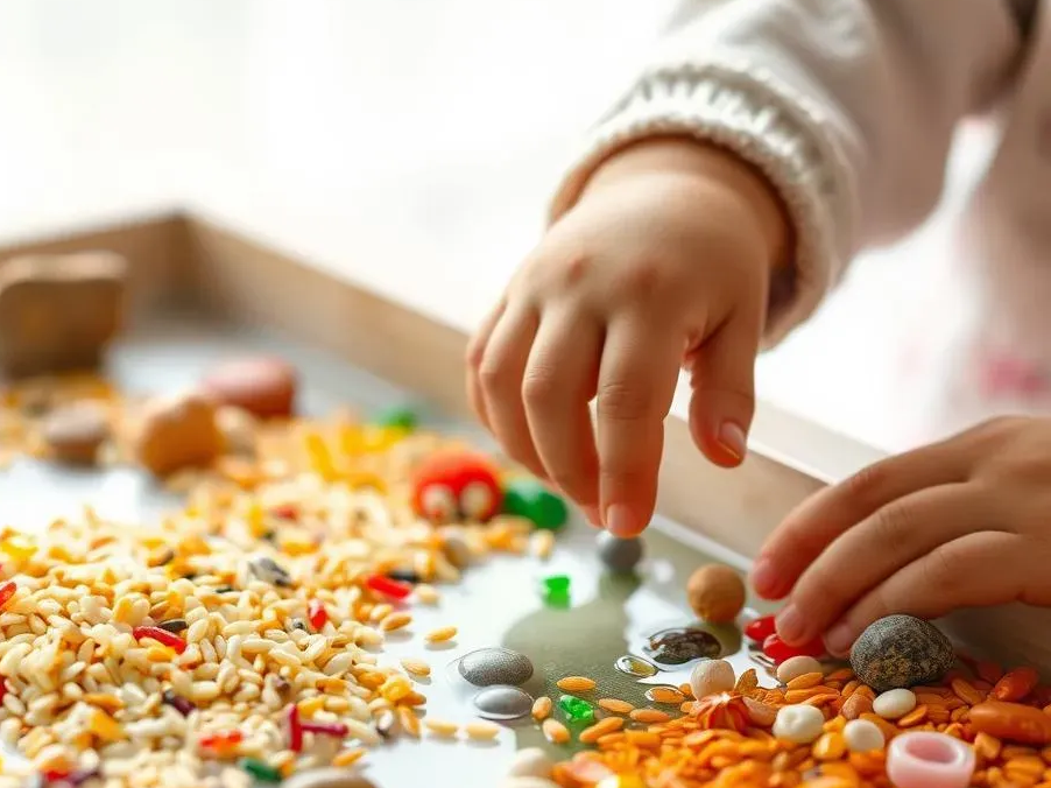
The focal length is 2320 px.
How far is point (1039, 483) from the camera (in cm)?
54.2
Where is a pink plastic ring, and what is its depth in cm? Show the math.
Pixel: (931, 766)
Edge pixels: (886, 757), (971, 773)
Apparent span = sqrt((971 - 886)^2 + (773 - 757)^2) = 86 px
True span ≈ 1.9 cm
Distance = focal length * true span / apparent span = 2320 * 1.9 / 86 = 51.3 cm
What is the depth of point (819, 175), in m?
0.628
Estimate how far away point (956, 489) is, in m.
0.545
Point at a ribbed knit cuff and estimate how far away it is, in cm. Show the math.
Pixel: (755, 141)
Edge pixels: (641, 79), (846, 244)
Apparent span = sqrt((846 - 641)^2 + (244 - 79)^2) = 263 px
True span ≈ 7.1 cm
Distance = focal length * true span / apparent span = 2320 * 7.1 / 263 = 62.6 cm
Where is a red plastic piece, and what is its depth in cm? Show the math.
Pixel: (455, 485)
Edge pixels: (413, 486), (502, 486)
Apparent span = 502 - 413 = 89 px
True span ≈ 2.4 cm
Distance = focal length * true span / apparent span = 2320 * 2.4 / 89 = 62.6 cm
